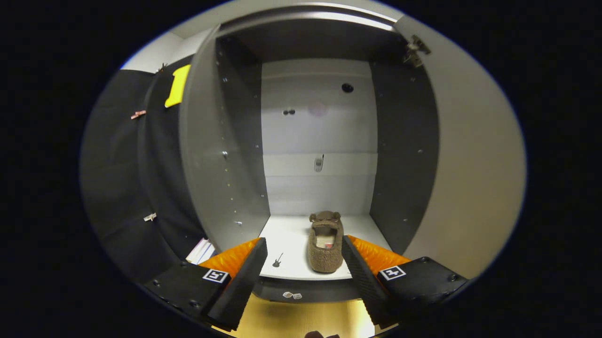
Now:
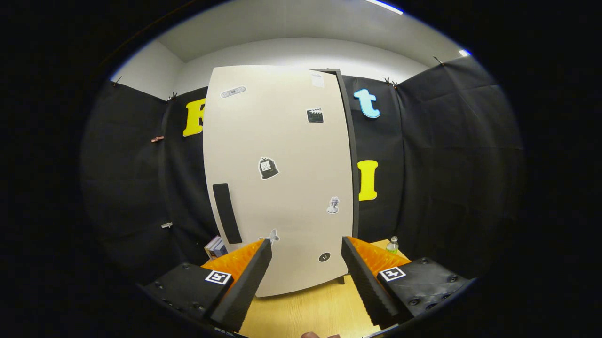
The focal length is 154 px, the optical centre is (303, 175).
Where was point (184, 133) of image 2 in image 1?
[166, 104]
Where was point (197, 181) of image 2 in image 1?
[178, 161]
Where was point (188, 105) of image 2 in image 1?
[175, 72]
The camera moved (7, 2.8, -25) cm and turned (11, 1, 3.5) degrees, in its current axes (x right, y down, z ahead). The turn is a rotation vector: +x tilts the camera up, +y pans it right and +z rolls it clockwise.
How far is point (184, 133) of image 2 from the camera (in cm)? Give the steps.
In image 1: (166, 104)
Lens distortion: too large to triangulate
Depth by eye ~ 74.7 cm
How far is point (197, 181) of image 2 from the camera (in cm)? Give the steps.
In image 1: (178, 161)
Lens distortion: too large to triangulate
Depth by eye ~ 76.4 cm
